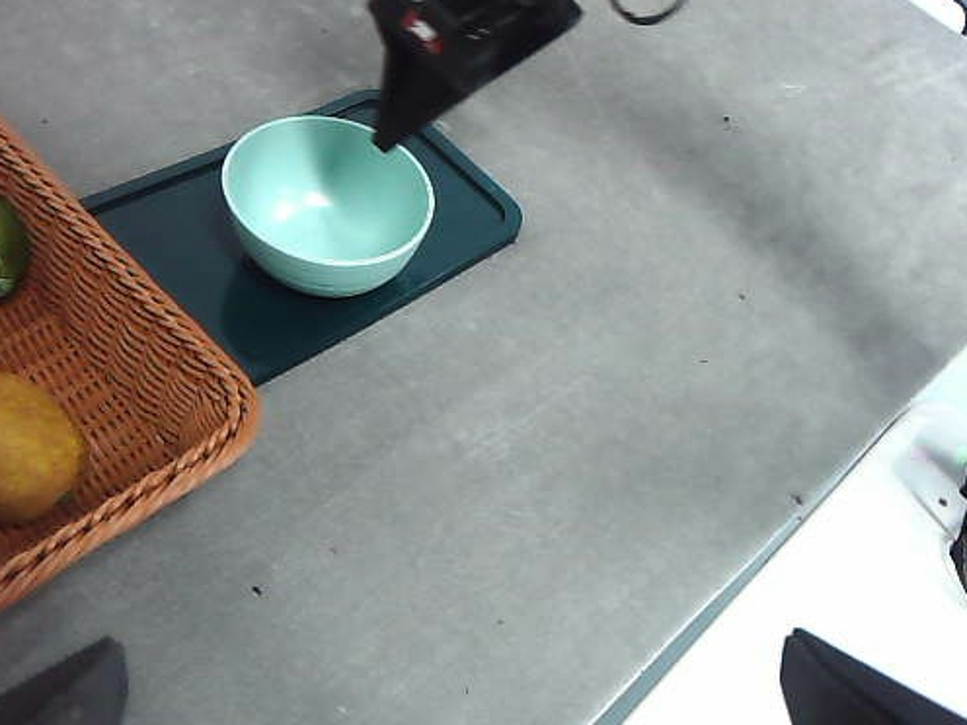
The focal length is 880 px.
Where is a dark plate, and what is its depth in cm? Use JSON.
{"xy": [472, 219], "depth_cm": 59.6}
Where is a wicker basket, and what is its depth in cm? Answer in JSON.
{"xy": [133, 349], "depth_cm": 44.6}
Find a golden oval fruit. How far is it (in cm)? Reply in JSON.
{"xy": [6, 447], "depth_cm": 38.5}
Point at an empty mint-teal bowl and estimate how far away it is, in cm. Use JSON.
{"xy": [328, 205], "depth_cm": 57.1}
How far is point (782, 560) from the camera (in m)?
0.505
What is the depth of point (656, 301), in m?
0.597
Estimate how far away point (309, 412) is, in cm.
49.1
